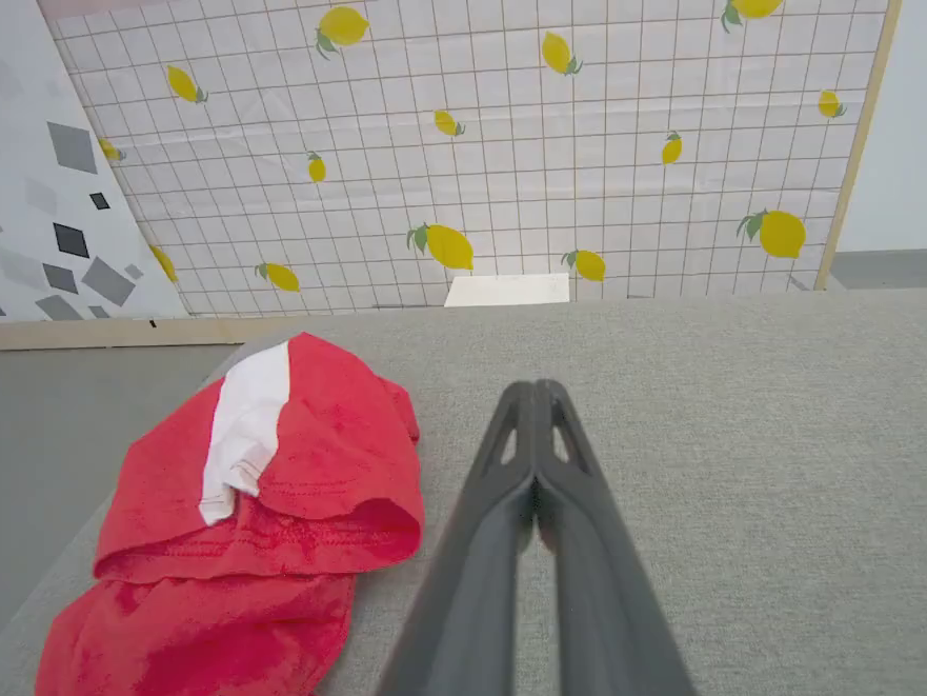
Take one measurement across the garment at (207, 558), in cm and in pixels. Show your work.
Physical size ≈ 12.0 cm
Endpoints: (104, 521), (351, 612)
Size in the image = √((351 − 104)² + (612 − 521)²) = 263 px
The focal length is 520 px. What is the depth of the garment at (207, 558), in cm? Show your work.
Depth = focal length × physical size ÷ size in the image = 520 × 12.0 ÷ 263 = 23.7 cm
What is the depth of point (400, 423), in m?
0.29
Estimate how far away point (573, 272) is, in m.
0.99
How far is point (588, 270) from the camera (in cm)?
98.7
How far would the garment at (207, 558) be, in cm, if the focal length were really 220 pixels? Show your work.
Depth = focal length × physical size ÷ size in the image = 220 × 12.0 ÷ 263 = 10.0 cm
